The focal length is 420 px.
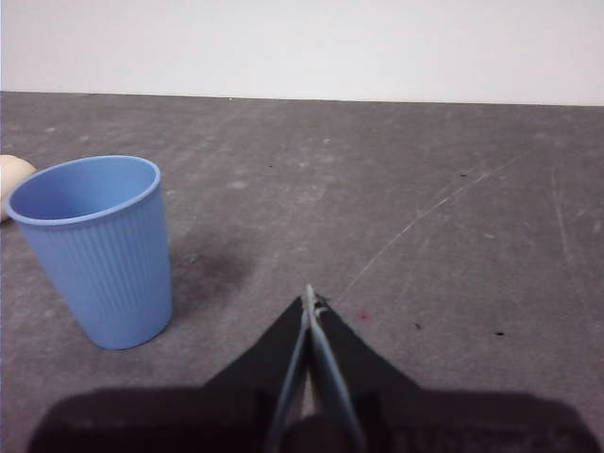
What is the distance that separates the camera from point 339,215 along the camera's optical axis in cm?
41.3

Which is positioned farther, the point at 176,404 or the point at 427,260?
the point at 427,260

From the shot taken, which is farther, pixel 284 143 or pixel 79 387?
pixel 284 143

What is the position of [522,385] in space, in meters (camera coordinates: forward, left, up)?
(0.248, -0.123, -0.093)

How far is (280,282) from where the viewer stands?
0.332 m

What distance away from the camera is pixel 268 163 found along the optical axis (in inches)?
20.49

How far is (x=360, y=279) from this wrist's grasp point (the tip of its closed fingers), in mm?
203

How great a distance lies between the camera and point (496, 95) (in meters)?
0.684

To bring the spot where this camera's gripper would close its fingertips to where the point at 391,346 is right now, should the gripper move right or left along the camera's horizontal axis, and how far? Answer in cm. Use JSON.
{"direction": "right", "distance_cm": 5.3}

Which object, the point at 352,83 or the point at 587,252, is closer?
the point at 587,252

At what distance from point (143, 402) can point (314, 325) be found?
0.193ft

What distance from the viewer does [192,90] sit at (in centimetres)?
76.7

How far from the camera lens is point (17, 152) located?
56.7cm

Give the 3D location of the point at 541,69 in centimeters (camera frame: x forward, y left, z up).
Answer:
(65.1, -35.3, 23.8)

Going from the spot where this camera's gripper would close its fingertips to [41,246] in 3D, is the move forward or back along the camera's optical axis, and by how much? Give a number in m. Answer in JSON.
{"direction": "forward", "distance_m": 0.090}

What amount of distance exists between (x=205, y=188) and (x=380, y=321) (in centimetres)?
26.4

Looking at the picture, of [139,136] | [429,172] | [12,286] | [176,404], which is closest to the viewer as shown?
[176,404]

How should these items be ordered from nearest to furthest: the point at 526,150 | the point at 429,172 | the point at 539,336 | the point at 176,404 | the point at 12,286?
the point at 176,404
the point at 539,336
the point at 12,286
the point at 429,172
the point at 526,150

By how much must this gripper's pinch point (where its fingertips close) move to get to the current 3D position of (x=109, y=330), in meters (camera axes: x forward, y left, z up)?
(0.132, 0.124, -0.040)

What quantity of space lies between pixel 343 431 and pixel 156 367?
21.7 cm

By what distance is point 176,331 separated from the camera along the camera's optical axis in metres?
0.291

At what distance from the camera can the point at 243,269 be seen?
0.347 m

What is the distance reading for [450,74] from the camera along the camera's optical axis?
2.229 ft

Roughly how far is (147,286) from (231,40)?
56.3cm

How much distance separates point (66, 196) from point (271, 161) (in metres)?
0.280

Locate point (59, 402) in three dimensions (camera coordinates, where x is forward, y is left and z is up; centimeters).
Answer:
(24.6, 14.4, -10.2)

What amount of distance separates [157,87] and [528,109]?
63.1cm
